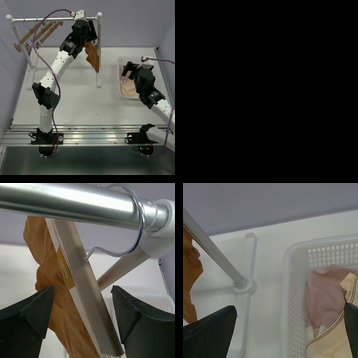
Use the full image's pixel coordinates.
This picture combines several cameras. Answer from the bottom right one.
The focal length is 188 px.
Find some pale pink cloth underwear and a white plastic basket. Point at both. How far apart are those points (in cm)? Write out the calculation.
Pale pink cloth underwear: pixel (325, 297), depth ≈ 40.4 cm
White plastic basket: pixel (343, 241), depth ≈ 39.7 cm
Difference across the image ≈ 12.5 cm
Depth difference = 40.4 - 39.7 = 0.7 cm
Total distance = √(difference across the image² + depth difference²) = √(12.5² + 0.7²) = 12.5 cm
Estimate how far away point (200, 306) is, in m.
0.50
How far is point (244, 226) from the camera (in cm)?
62.0
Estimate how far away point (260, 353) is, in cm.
40.7
